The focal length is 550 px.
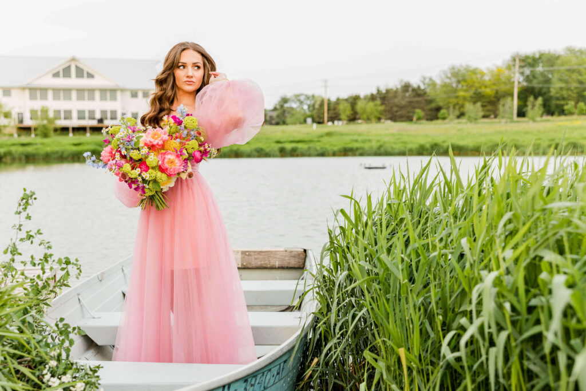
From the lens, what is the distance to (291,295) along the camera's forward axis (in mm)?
3955

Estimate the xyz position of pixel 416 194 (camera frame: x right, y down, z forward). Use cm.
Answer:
(66, 0, 289)

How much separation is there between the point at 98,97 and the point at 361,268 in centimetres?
4526

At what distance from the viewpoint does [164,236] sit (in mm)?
2762

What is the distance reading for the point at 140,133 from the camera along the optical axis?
2.61m

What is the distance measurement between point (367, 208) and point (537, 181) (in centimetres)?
130

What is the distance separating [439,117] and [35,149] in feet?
111

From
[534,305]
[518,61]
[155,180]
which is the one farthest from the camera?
[518,61]

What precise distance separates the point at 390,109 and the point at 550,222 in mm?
52154

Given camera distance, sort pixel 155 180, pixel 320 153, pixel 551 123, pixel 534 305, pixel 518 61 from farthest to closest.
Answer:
pixel 518 61 → pixel 551 123 → pixel 320 153 → pixel 155 180 → pixel 534 305

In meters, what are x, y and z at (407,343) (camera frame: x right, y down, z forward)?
(0.43, 0.56, 2.07)

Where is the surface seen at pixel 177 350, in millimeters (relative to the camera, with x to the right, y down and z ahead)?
(-587, 786, 2779)

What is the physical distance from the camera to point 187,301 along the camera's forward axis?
2.77 metres

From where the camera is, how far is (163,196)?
268 centimetres

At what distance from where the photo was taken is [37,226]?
488 inches

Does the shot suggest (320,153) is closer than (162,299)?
No

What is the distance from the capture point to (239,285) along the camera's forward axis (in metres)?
2.94

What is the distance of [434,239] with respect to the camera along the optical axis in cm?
216

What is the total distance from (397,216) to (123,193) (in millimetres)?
1404

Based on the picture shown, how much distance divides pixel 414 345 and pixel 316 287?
3.30ft

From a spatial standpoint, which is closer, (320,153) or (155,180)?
(155,180)

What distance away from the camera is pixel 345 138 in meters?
38.7
